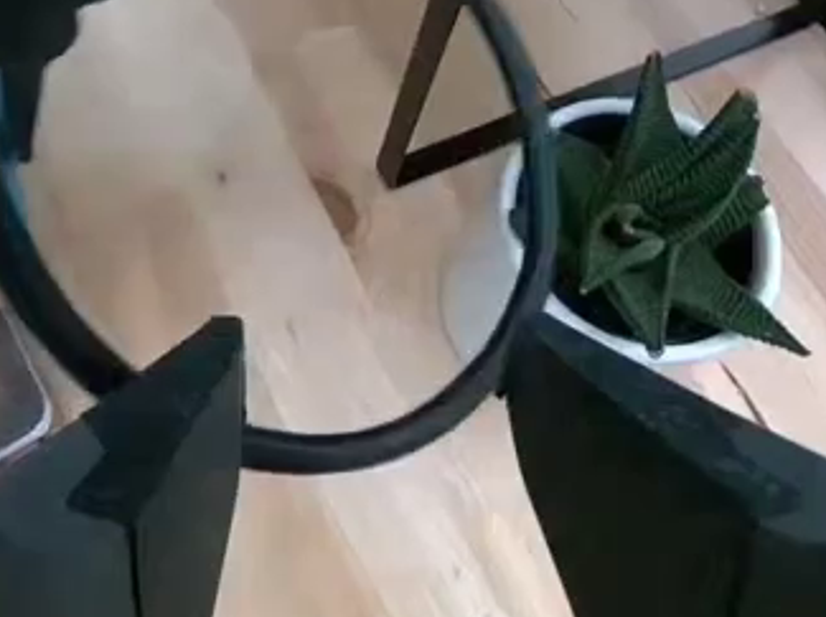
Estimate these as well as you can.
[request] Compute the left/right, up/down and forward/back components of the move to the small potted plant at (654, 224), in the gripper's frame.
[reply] Go 3.0 in right, 0.8 in down and 3.6 in forward.
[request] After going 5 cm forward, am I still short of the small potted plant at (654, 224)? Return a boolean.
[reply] true
